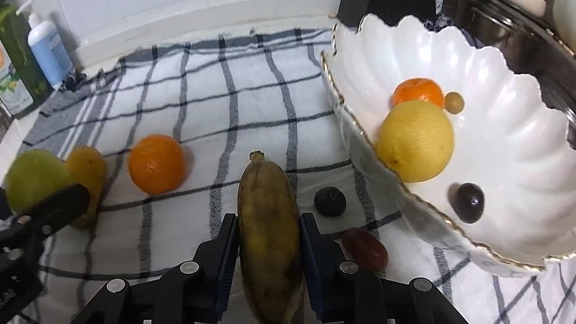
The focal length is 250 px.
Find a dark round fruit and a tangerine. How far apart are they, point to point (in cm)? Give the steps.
Dark round fruit: at (329, 201), depth ≈ 15.7 cm
Tangerine: at (418, 90), depth ≈ 17.4 cm
Difference in the image plane ≈ 11.8 cm
Depth difference = 17.4 − 15.7 = 1.7 cm
Straight-line distance = √(difference in the image plane² + depth difference²) = √(11.8² + 1.7²) = 11.9 cm
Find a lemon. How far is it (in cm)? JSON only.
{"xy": [416, 141], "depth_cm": 13.1}
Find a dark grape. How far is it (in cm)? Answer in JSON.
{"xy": [471, 202], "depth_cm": 12.5}
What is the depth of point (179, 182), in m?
0.184
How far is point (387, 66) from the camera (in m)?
0.232
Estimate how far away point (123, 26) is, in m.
0.348
